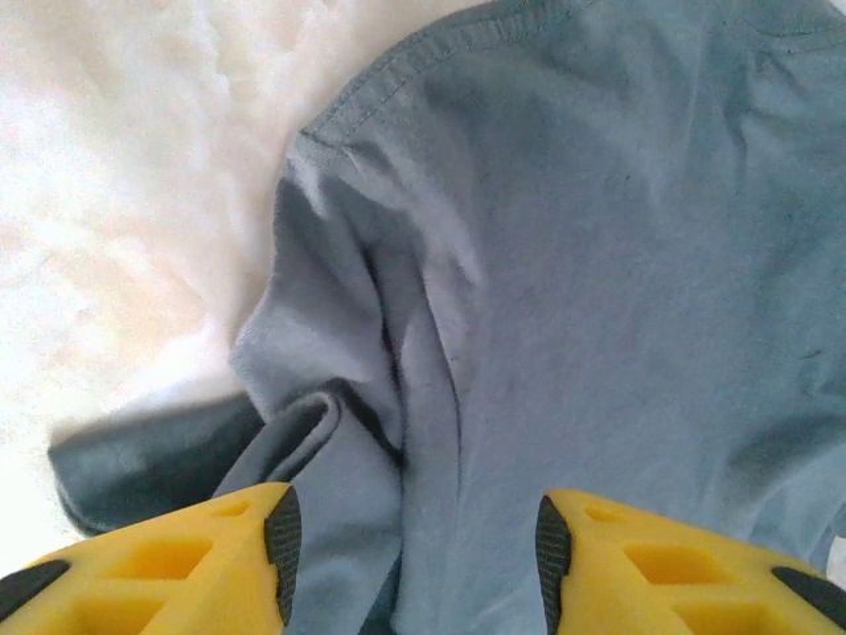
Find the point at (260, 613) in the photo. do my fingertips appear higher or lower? higher
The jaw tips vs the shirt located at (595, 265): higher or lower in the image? lower
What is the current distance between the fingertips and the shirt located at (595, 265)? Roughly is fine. 14 cm
